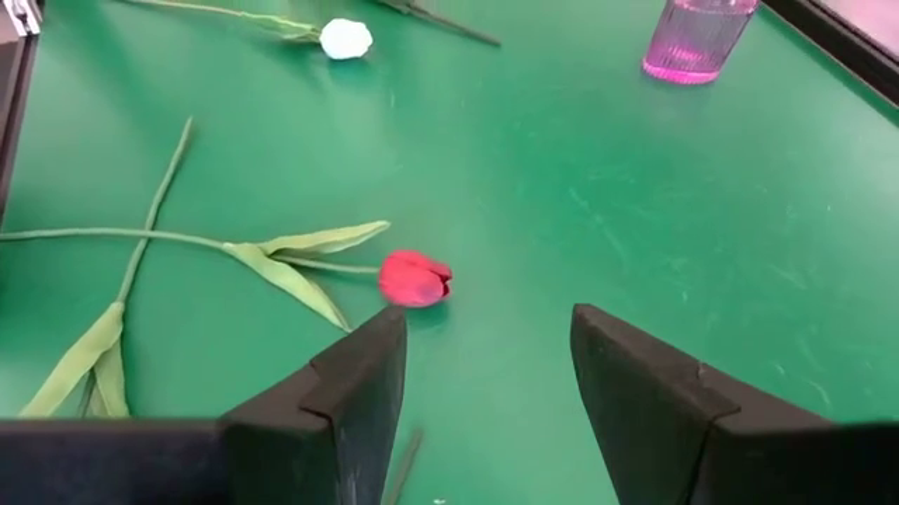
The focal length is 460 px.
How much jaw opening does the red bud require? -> 45 millimeters.
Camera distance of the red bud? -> 276 millimeters.
